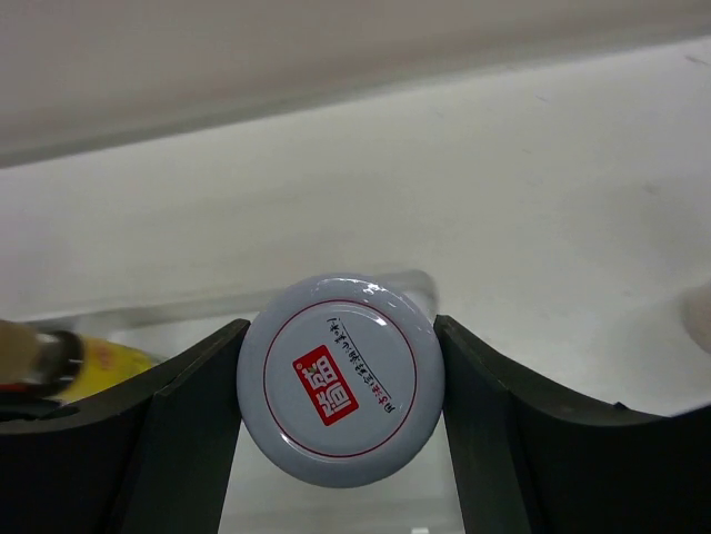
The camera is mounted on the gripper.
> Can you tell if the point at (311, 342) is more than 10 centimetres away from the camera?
Yes.
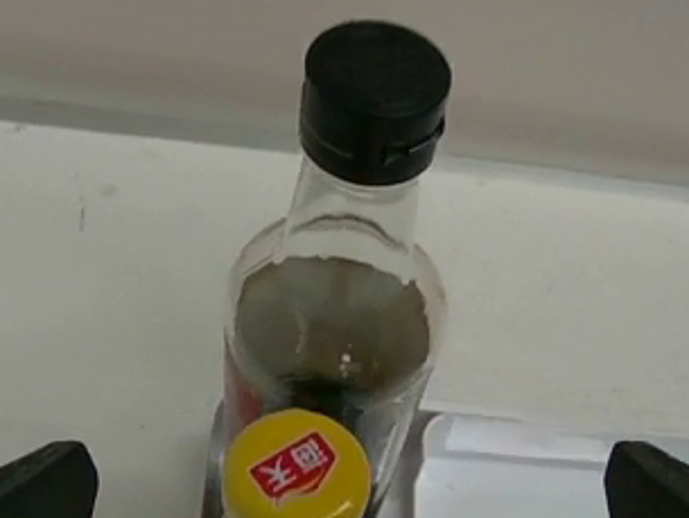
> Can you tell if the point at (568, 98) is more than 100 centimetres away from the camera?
No.
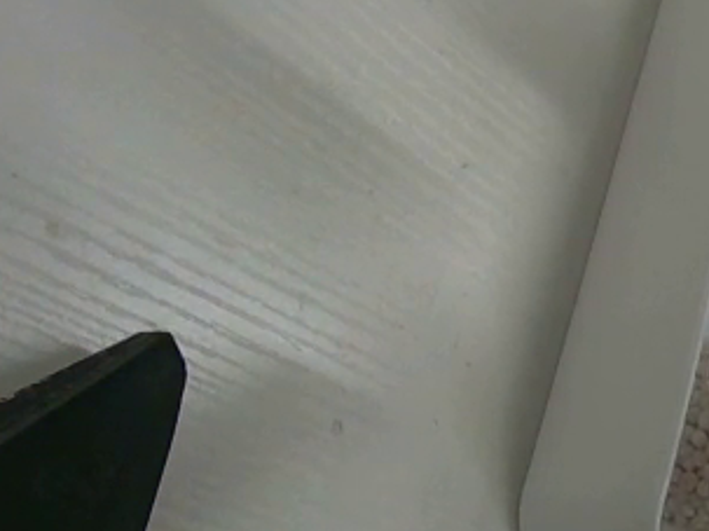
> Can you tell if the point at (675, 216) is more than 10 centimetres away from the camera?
Yes.
